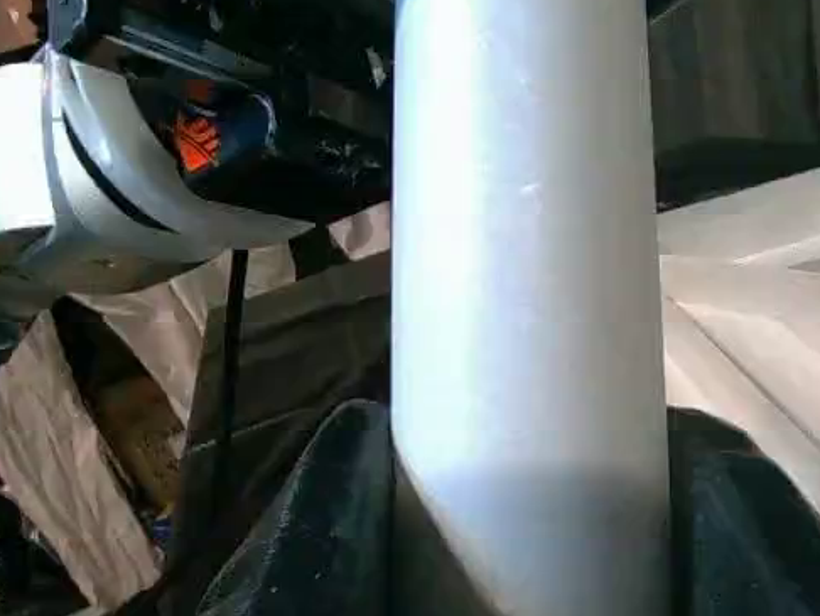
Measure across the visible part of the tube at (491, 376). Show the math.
Physical size ≈ 3.6 cm
Edge pixels: (393, 376), (662, 376)
Size in the image = 662 - 393 = 269 px
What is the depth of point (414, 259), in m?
0.09
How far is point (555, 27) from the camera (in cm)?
8.6
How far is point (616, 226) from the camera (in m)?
0.09
